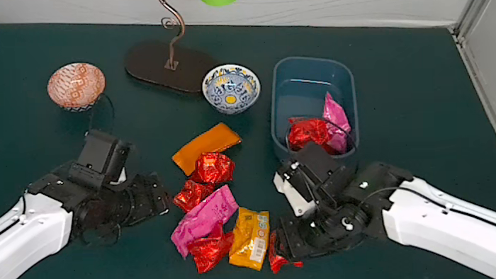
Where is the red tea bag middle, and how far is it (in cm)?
(192, 191), 93.8 cm
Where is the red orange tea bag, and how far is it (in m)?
(212, 166), 0.968 m
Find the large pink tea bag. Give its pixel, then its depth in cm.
(217, 209), 90.7 cm
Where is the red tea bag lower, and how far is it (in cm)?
(211, 250), 86.5 cm
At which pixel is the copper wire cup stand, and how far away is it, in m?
(171, 68), 1.148 m
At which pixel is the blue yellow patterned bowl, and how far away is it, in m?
(230, 88), 1.121 m
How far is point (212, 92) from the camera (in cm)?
110.4
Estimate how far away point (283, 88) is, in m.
1.121
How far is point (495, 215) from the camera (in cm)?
52.2
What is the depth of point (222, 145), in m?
1.009
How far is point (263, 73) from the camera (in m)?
1.086
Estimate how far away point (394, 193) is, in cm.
58.2
